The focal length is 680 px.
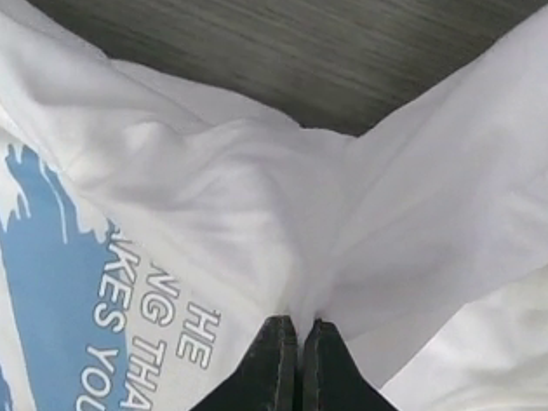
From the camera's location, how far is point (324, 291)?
0.150 metres

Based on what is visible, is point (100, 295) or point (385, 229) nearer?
point (385, 229)

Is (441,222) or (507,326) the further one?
(507,326)

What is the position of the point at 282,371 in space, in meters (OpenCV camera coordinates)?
(0.001, 0.027, 0.107)

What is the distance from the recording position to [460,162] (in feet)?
0.519

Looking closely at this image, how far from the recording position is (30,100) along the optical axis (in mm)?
208

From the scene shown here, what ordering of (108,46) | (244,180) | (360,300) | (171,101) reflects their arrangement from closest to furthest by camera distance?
(360,300)
(244,180)
(171,101)
(108,46)

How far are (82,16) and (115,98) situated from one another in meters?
0.045

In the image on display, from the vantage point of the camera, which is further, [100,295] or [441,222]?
[100,295]

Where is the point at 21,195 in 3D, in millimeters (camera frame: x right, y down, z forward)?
(-90, -3, 251)

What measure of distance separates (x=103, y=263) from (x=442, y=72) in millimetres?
137

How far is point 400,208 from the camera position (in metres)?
0.157

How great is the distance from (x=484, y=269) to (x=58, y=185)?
157mm

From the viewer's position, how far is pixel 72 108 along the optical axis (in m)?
0.206

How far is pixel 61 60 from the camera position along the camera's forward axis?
21.2cm

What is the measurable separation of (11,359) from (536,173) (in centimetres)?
20.5

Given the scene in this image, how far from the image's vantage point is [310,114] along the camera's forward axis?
231mm

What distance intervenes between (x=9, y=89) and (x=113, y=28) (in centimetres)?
4.4

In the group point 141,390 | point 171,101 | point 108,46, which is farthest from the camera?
point 141,390

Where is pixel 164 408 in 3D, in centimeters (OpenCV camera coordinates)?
(-4.2, 7.7, 25.7)

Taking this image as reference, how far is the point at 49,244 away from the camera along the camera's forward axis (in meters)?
0.253

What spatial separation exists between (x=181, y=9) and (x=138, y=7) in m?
0.015

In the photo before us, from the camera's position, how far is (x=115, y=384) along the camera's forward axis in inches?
10.17
